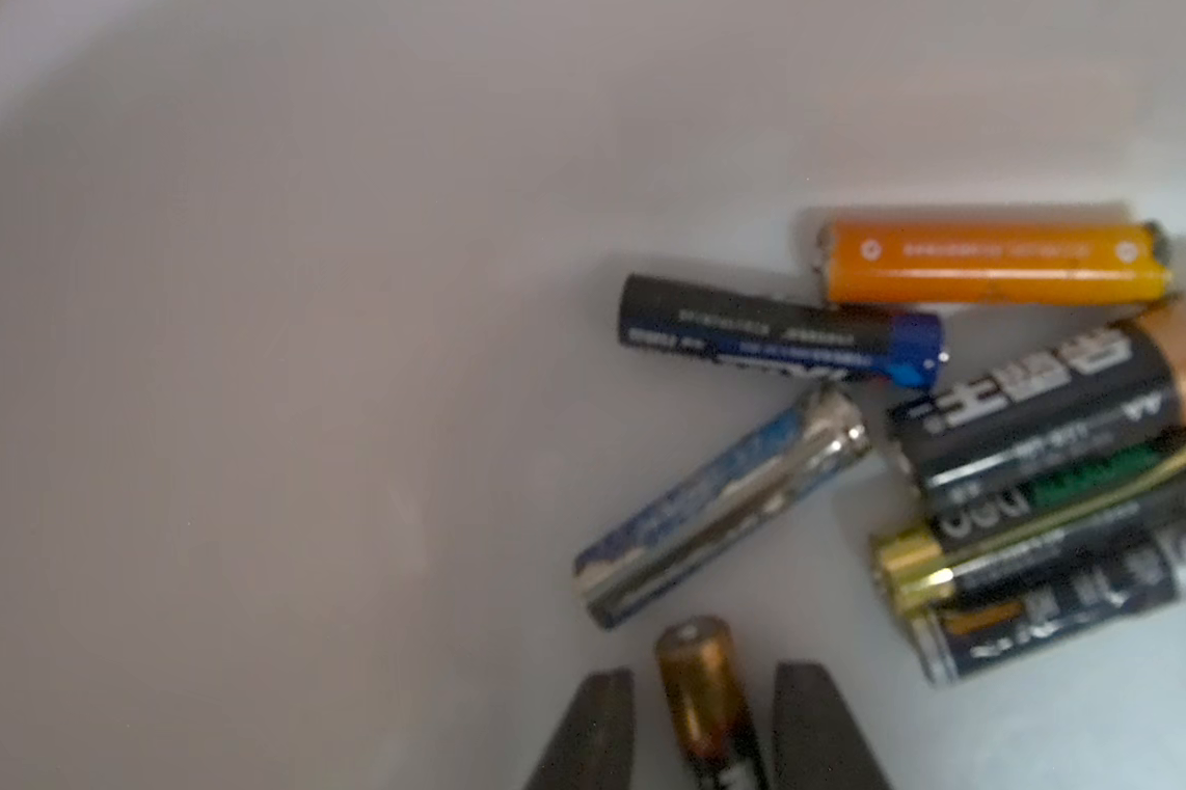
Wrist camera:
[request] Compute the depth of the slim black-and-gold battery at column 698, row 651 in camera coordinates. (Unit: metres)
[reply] 0.095 metres.
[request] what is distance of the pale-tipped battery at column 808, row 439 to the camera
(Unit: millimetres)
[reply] 93 millimetres.
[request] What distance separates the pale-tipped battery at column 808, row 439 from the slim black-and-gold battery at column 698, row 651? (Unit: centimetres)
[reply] 3.1 centimetres.
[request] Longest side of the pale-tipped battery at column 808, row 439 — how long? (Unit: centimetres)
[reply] 4.5 centimetres.
